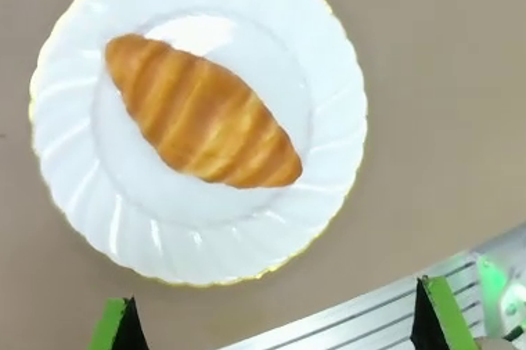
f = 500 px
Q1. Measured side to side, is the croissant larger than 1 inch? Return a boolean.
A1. true

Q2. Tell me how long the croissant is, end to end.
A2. 4.9 inches

